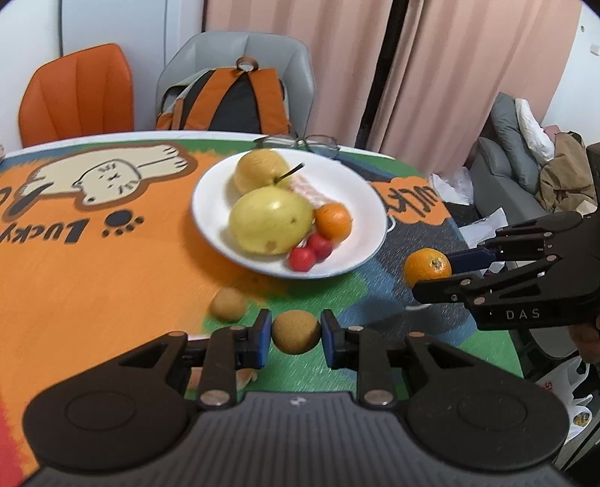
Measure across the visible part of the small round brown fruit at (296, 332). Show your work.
Real size ~ 2.5 cm
Edges: (296, 309), (296, 354)
Size in pixels = 354 - 309 = 45 px
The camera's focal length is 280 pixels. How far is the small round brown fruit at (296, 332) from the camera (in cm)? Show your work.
Depth = focal length * real size / size in pixels = 280 * 2.5 / 45 = 15.6 cm
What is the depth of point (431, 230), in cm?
35.6
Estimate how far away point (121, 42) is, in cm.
65.3
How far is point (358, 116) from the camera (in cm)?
146.5
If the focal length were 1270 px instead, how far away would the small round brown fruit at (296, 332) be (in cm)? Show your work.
Depth = focal length * real size / size in pixels = 1270 * 2.5 / 45 = 70.6 cm
